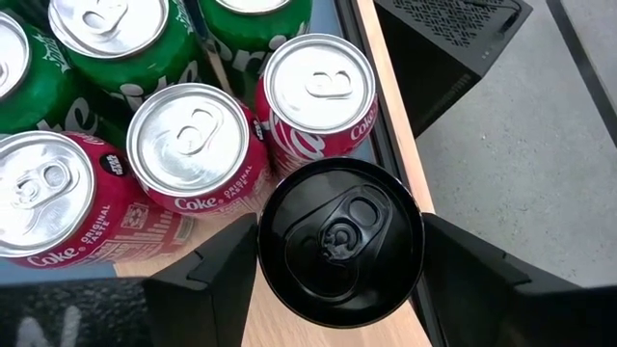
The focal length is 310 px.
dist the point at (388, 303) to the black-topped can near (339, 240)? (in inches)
Roughly 0.9 inches.
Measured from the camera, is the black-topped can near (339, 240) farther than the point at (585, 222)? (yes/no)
No.
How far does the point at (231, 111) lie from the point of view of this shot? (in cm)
The depth is 14.1 centimeters.
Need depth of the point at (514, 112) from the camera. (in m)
Depth: 1.230 meters.
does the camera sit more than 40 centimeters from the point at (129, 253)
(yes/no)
No.
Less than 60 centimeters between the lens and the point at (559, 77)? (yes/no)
No.
